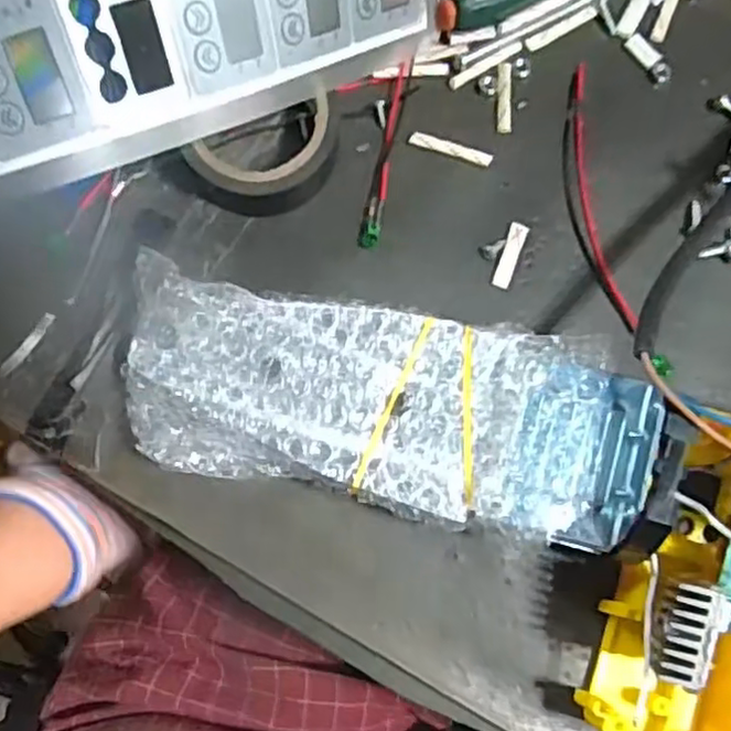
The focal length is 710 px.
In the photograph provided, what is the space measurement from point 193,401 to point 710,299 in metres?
0.20

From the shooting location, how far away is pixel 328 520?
0.842 ft

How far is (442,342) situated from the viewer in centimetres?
25.2

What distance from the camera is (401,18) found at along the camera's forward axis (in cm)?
28.4

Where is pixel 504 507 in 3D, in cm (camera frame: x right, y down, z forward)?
(4.6, 4.8, 23.5)

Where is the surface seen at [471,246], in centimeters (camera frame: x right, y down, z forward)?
(3.9, -4.2, 28.5)

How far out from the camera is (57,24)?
219mm

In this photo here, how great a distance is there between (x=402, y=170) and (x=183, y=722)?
27.2 centimetres

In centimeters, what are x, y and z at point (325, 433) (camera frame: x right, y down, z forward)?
(-1.4, 2.4, 24.1)

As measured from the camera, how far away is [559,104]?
0.30m

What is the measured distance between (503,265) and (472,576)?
0.386ft

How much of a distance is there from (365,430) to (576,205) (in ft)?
0.41

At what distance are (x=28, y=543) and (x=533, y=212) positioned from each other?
0.801 ft

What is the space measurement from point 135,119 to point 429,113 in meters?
0.12

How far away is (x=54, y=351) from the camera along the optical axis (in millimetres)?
262

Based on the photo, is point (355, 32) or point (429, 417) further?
point (355, 32)

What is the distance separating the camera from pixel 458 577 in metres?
0.26

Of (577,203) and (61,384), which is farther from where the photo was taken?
(577,203)

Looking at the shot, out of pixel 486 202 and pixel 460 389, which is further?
pixel 486 202

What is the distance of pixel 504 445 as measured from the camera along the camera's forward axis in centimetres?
24.2

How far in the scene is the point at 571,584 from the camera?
261 millimetres
